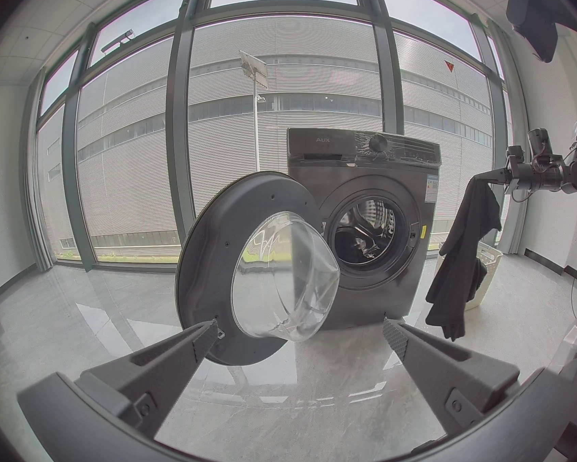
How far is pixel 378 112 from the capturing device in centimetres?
102.9

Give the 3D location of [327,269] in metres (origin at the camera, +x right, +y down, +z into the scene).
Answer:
(0.095, 0.096, 0.426)

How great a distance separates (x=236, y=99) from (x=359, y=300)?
141.0 centimetres

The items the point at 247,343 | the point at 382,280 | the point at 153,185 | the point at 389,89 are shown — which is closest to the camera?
the point at 247,343

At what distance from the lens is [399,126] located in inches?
36.77

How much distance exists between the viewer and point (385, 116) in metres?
1.005

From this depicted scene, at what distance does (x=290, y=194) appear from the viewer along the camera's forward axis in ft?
1.262

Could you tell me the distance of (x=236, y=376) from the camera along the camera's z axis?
1.794ft

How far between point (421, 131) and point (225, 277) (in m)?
1.539

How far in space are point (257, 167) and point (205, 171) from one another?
0.379 meters

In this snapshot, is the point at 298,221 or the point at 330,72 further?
the point at 330,72

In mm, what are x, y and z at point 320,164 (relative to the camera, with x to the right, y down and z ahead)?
(100, -207, 530)

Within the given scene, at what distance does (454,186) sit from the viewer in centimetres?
115.6

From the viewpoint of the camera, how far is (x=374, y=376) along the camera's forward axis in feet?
1.640

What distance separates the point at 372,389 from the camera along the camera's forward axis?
0.453m

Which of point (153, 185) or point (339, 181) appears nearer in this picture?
point (339, 181)

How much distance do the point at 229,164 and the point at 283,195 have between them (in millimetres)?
965

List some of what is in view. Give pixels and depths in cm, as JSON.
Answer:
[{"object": "open door", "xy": [256, 265], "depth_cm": 30.6}]
